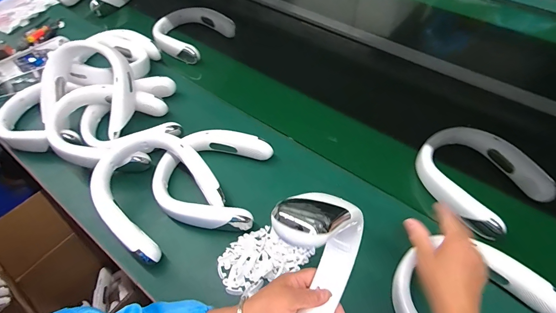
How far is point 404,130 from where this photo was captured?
1841mm

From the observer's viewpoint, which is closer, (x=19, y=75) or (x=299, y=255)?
(x=299, y=255)

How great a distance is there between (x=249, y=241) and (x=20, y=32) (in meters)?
0.90

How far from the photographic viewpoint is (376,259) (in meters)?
0.56

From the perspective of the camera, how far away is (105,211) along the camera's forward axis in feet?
1.62

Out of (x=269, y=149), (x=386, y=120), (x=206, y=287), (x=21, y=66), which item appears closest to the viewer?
(x=206, y=287)

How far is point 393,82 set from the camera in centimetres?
180.4

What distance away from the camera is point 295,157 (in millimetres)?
663

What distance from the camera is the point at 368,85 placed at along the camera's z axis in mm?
1887

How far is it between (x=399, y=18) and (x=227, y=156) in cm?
190.9

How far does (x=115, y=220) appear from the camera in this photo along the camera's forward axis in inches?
19.37

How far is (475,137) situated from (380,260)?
0.34 m

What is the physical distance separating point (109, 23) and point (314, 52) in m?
1.20

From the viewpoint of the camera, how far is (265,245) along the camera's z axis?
53.7 cm

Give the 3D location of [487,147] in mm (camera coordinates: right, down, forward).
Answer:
(440, -19, 652)

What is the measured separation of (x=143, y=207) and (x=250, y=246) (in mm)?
216

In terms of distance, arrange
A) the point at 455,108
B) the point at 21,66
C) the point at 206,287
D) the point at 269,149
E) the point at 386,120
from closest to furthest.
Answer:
the point at 206,287, the point at 269,149, the point at 21,66, the point at 455,108, the point at 386,120

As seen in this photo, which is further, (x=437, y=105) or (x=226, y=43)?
(x=226, y=43)

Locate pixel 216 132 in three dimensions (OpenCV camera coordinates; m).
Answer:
(-0.126, -0.049, 0.634)

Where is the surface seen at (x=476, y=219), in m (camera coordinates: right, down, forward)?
(0.348, 0.109, 0.543)

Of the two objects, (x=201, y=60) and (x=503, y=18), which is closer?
(x=201, y=60)

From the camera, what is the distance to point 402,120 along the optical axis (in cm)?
183.1

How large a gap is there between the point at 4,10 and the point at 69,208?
29.10 inches
